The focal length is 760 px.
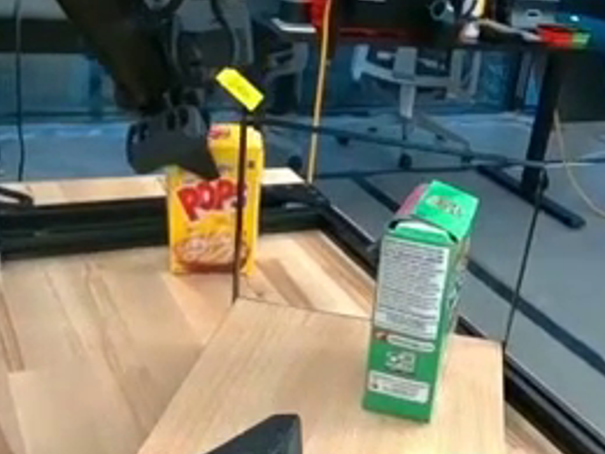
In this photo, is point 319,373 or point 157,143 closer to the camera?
point 319,373

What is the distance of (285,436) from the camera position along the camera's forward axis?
92mm

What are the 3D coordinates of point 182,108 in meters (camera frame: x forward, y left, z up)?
(0.560, 0.082, 0.082)

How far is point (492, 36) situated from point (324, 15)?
686mm

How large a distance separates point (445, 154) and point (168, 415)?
3540 millimetres

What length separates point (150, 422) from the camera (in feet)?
1.64

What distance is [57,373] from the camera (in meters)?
0.55

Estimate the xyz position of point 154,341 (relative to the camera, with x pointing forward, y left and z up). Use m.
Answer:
(0.592, 0.111, -0.088)

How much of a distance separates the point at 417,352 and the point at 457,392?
0.227 feet

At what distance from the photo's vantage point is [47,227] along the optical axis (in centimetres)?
73.0

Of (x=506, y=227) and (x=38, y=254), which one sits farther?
(x=506, y=227)

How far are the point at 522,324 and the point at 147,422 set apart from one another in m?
2.16

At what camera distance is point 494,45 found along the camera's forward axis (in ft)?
9.15

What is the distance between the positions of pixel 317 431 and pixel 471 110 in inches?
177.42

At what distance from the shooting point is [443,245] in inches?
15.44

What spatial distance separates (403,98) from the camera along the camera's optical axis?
377.3 centimetres

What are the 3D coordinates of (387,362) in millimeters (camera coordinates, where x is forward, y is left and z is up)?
(431, -50, -78)

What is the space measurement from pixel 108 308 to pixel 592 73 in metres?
4.91

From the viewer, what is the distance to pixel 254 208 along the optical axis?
69.4cm

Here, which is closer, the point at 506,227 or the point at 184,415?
the point at 184,415

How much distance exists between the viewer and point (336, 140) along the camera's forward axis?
383.9 centimetres

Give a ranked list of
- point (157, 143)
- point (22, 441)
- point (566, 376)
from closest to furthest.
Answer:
point (22, 441)
point (157, 143)
point (566, 376)

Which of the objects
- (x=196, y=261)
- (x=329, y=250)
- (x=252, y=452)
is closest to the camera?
(x=252, y=452)
